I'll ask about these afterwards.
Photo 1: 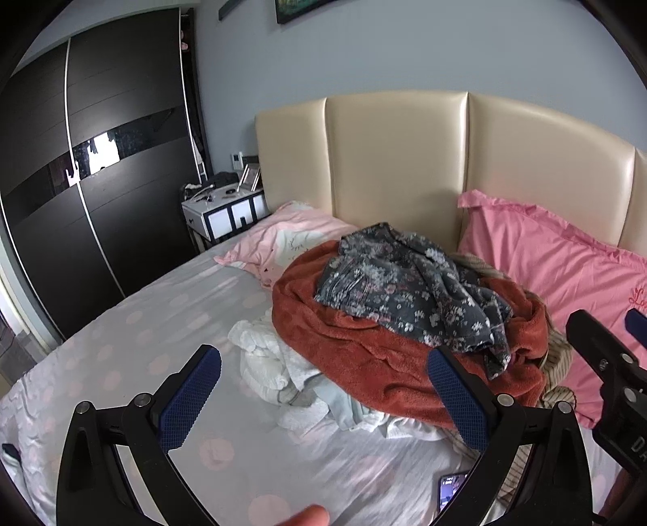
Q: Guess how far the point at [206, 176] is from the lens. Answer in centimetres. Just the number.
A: 164.9
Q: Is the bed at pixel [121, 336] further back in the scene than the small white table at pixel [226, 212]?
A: No.
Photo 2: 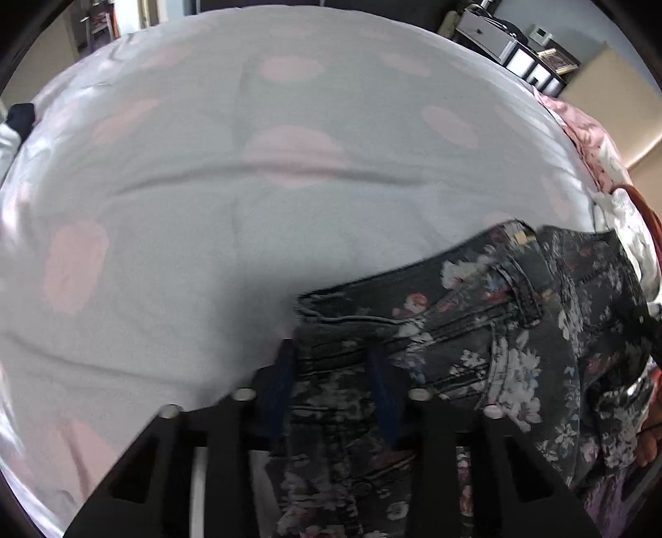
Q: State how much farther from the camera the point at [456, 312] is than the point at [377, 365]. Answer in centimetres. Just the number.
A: 3.6
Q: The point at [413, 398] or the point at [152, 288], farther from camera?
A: point at [152, 288]
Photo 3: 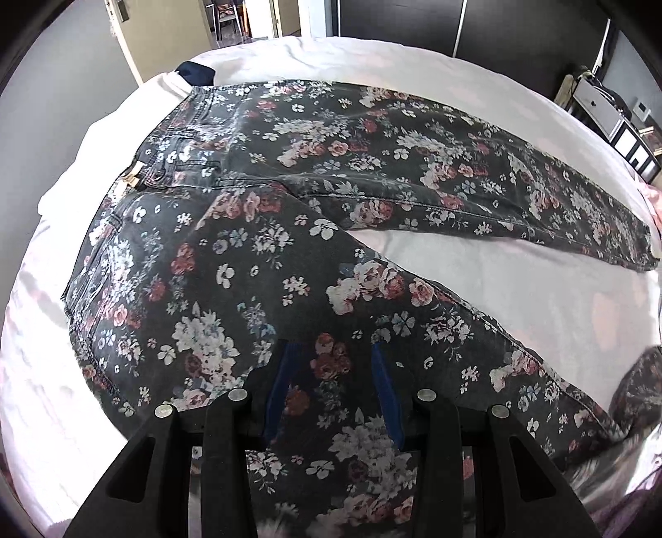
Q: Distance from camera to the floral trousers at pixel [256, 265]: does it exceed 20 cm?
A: No.
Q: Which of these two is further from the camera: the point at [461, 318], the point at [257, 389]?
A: point at [461, 318]
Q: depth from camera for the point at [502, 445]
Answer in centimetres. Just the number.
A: 4.8
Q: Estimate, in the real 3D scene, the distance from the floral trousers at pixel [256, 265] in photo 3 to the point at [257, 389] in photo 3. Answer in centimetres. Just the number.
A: 10.4
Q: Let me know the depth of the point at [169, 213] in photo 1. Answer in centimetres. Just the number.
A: 150.4
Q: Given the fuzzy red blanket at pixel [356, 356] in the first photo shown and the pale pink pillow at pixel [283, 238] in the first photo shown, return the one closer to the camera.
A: fuzzy red blanket
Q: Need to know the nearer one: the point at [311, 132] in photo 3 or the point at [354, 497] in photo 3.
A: point at [354, 497] in photo 3
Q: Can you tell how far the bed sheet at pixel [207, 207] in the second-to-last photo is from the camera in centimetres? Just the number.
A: 12.6
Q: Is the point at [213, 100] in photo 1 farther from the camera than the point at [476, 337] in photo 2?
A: Yes.
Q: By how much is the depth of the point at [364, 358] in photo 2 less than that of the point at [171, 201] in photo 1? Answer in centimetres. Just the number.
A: 137.3
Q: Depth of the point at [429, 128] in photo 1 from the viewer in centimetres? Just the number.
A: 52.8
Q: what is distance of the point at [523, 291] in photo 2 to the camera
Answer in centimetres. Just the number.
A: 12.8
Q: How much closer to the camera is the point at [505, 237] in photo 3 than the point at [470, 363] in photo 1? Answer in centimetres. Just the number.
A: 13.6
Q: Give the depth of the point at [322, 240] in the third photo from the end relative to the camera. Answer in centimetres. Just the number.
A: 78.2
